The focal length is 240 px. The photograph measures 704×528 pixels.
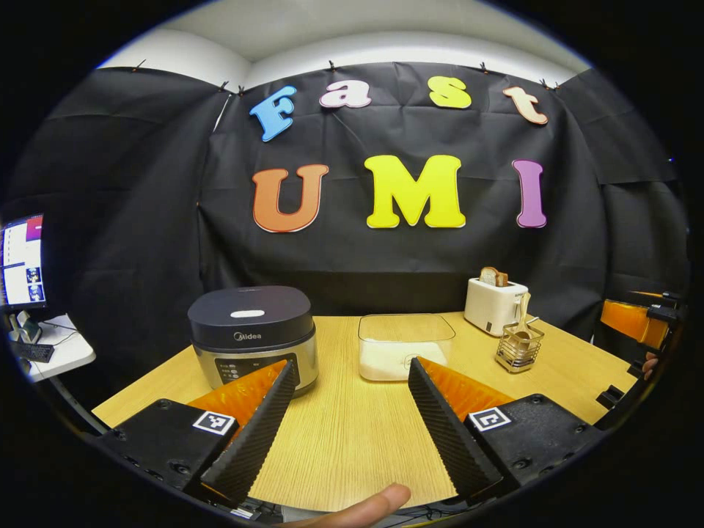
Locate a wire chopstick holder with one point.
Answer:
[518,349]

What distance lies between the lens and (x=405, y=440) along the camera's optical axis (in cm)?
21.6

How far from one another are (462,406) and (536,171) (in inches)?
36.19

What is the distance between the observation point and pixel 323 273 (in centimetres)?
79.4

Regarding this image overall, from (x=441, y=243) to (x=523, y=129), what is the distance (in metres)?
0.660

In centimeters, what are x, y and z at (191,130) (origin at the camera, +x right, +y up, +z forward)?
(-75.1, 71.0, 71.8)

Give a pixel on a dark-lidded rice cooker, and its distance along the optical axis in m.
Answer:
(251,334), 0.266 m

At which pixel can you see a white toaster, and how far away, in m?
(495, 304), 0.530 m

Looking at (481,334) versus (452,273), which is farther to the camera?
(452,273)

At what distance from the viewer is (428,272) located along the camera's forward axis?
751mm

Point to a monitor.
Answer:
[20, 259]

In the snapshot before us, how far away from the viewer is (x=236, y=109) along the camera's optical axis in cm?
83.1

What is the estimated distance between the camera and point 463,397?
86mm

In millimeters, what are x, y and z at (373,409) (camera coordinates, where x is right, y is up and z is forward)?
(33, -257, 295)

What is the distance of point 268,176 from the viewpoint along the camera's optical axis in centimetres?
81.8

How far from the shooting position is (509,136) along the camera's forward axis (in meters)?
0.596

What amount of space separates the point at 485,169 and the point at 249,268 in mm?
951

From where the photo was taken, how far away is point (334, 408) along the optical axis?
0.301m

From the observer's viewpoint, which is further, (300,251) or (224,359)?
(300,251)

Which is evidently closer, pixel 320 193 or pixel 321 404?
pixel 321 404

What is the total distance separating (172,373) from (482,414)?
52.5 cm

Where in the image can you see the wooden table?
(347,441)
